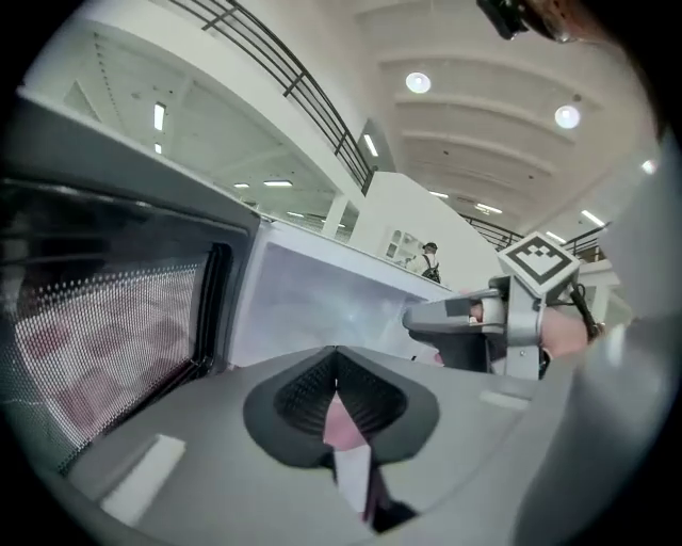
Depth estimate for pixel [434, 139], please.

Pixel [434, 139] sits about 2.971 m away.

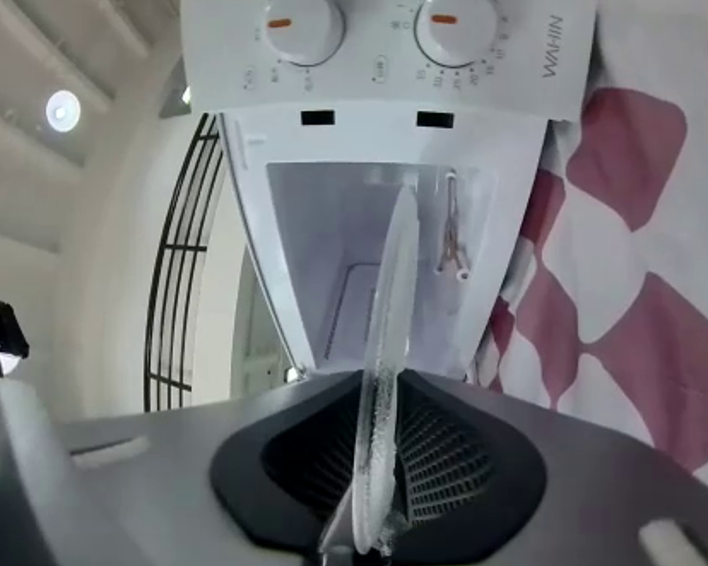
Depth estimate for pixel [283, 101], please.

Pixel [283, 101] sits about 0.122 m away.

